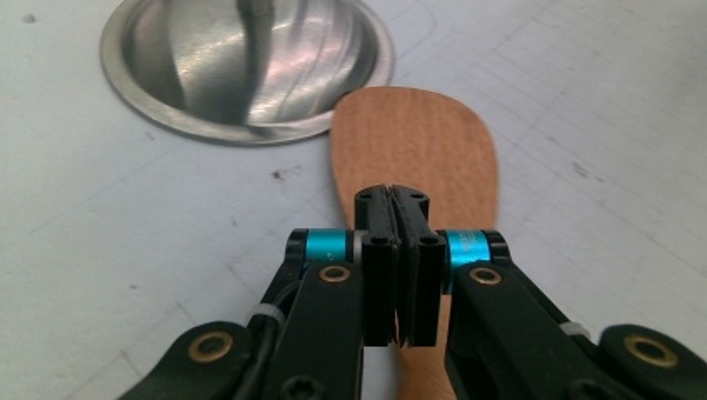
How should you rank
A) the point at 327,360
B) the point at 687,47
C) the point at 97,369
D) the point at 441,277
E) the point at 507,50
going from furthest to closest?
the point at 687,47 > the point at 507,50 > the point at 97,369 > the point at 441,277 > the point at 327,360

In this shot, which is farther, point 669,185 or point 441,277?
point 669,185

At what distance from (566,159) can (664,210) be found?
50 millimetres

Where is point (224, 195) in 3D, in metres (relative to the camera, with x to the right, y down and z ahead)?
(-0.051, -0.002, 0.143)

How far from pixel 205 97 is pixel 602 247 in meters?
0.187

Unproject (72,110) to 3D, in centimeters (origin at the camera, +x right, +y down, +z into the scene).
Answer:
(-12.1, -3.8, 15.4)

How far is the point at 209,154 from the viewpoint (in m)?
0.152

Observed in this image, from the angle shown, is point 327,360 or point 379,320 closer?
point 327,360

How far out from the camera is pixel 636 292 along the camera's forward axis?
0.146m

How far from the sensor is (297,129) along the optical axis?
0.163 m

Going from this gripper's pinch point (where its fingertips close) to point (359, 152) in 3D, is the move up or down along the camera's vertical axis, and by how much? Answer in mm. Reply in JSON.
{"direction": "up", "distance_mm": 28}

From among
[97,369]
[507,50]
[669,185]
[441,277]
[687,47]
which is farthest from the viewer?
[687,47]

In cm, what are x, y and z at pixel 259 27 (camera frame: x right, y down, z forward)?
(-4.8, -8.8, 18.4)

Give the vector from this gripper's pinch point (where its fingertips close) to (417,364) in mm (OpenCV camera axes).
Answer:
(10, 42, -5)

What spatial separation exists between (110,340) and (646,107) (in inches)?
11.30

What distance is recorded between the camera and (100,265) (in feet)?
0.401

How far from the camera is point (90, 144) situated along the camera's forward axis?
0.147 meters

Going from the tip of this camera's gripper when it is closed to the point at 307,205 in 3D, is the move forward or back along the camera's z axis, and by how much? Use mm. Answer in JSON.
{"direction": "forward", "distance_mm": 32}

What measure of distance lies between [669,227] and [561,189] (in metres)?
0.053

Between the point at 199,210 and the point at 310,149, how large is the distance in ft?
0.176

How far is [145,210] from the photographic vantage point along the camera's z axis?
0.443 feet

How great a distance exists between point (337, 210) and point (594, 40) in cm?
22.8

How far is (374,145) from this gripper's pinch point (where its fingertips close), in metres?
0.058

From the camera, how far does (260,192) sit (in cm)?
14.6

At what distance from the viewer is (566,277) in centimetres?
14.5

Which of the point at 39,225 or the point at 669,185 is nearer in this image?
the point at 39,225

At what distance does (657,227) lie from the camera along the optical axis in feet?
0.545
